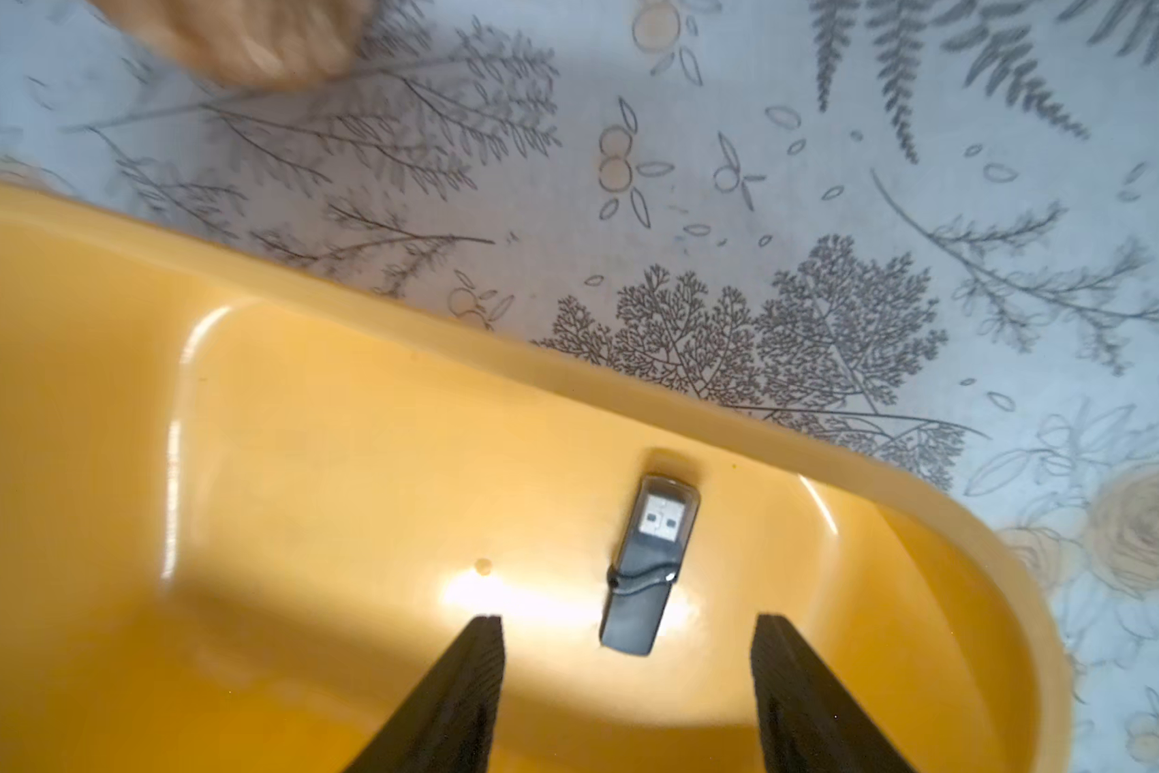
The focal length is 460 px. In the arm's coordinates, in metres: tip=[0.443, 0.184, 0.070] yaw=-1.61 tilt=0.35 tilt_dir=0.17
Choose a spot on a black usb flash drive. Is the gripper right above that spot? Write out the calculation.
Black usb flash drive: pixel (640, 577)
Spot straight below the gripper: (641, 542)
Error right in the image ≈ 0.000 m
Error up in the image ≈ -0.010 m
Image right, in the arm's axes = (cos(yaw), sin(yaw)) = (cos(-1.61), sin(-1.61)) = (-0.039, -0.999)
Image up, in the arm's axes = (-sin(yaw), cos(yaw)) = (0.999, -0.039)
Move = error right × image right + error up × image up = 0.000 × (-0.039, -0.999) + (-0.010) × (0.999, -0.039) = (-0.010, 0.000) m
Goal = tip + move = (0.443, 0.184) + (-0.010, 0.000) = (0.433, 0.184) m
Length of the move = √((-0.010)² + 0.000²) = 0.010 m
Lined up (within 0.02 m)? 0.010 < 0.02, so yes
